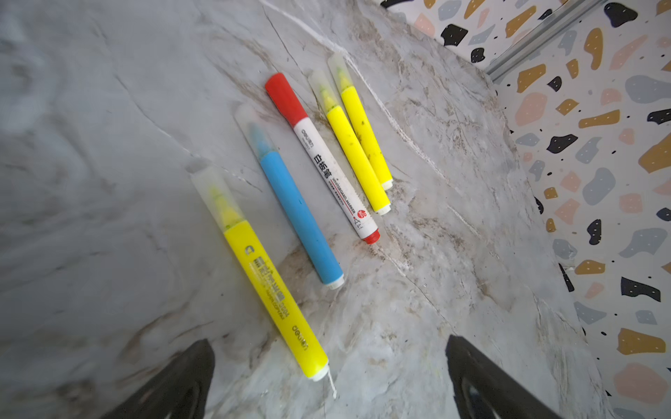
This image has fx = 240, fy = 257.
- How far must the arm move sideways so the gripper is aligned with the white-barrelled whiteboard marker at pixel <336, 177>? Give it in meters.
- 0.005 m right
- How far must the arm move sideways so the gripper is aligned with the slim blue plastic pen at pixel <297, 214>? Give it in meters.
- 0.022 m left
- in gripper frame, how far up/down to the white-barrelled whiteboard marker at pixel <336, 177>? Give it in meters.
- 0.032 m up
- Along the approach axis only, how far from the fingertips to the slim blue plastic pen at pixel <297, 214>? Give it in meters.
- 0.086 m
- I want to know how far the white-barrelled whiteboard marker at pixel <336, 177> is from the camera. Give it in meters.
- 0.186 m
